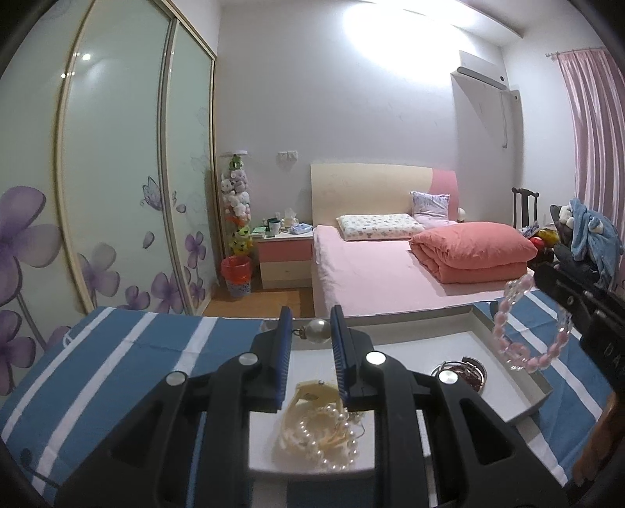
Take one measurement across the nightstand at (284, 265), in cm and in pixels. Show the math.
True size ≈ 46.2 cm
Endpoints: (283, 232), (286, 287)
Size in pixels = √((286 - 283)² + (287 - 232)²) = 55 px
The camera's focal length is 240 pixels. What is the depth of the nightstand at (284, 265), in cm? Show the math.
Depth = focal length · true size / size in pixels = 240 · 46.2 / 55 = 201.6 cm
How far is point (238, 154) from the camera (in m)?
1.854
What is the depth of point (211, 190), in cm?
195.4
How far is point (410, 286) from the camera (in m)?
1.082
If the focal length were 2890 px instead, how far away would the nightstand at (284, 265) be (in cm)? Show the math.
Depth = focal length · true size / size in pixels = 2890 · 46.2 / 55 = 2427.6 cm
